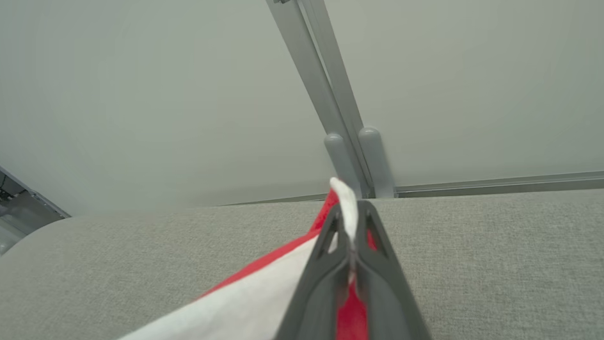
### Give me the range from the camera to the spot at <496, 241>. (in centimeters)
19.6

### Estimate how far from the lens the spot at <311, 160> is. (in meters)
0.645

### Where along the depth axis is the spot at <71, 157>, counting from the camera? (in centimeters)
85.1

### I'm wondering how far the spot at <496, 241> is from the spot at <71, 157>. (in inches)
38.1

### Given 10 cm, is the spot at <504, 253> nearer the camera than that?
no

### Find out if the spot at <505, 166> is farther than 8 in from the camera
yes

